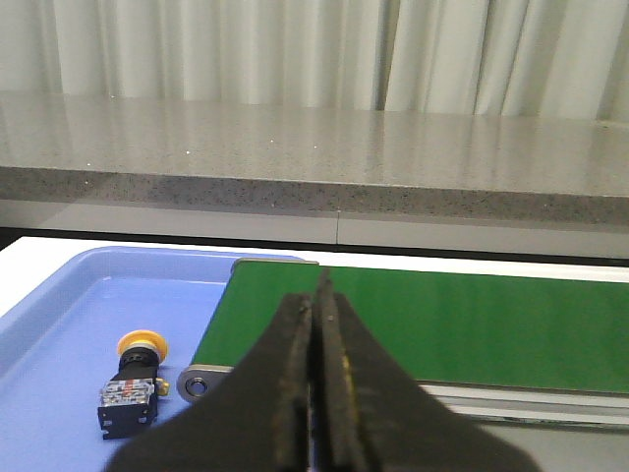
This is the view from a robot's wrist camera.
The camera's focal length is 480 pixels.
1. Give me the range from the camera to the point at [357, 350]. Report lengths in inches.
It's 3.4in away.
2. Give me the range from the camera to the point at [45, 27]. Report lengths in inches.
It's 44.9in away.
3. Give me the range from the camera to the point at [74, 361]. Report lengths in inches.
It's 16.1in away.
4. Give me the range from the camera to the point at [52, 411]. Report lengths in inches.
It's 13.9in away.
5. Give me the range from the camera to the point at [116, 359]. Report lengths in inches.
It's 16.2in away.
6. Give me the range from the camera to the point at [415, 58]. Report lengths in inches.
It's 45.5in away.
